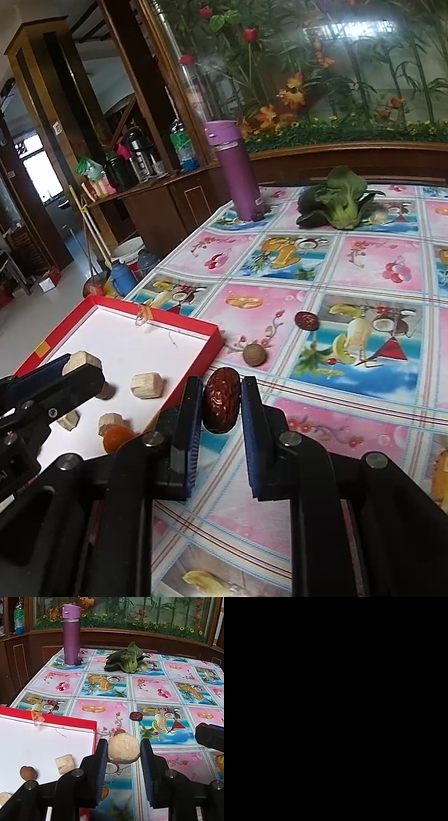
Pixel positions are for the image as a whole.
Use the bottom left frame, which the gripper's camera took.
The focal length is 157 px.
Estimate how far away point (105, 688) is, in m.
0.436
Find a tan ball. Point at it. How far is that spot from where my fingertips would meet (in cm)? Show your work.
Where the fingertips would meet: at (122, 745), depth ~ 13.1 cm
Tan ball: at (123, 750), depth ~ 11.2 cm
Forward = object depth - fingertip depth = 11.2 - 13.1 = -1.9 cm
Right of the fingertips ~ 0.1 cm
Down from the fingertips ~ -0.1 cm
Straight-line distance = sqrt(forward**2 + right**2 + down**2) = sqrt((-1.9)**2 + 0.1**2 + (-0.1)**2) = 1.9 cm
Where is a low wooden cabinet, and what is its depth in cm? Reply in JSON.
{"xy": [22, 656], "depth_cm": 122.5}
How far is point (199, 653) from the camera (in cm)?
139.7
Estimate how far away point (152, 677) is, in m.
0.521
